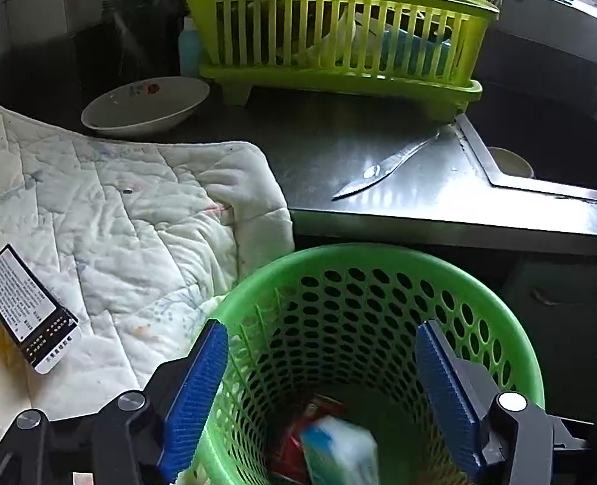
Question: distance from the point at (155, 107) to the steel worktop near (415, 198), in cm?
Answer: About 38.8 cm apart.

Question: For the point at (509, 320) and the point at (194, 137), whose distance to the camera is larger?
Answer: The point at (194, 137) sits farther back.

Question: i need the depth for the point at (413, 133)
(Unit: cm)
Answer: It's 45.6 cm away.

Question: Any yellow-green dish rack in view?
Answer: yes

Question: is the camera less than 9 cm away from the small black-and-white box
Answer: no

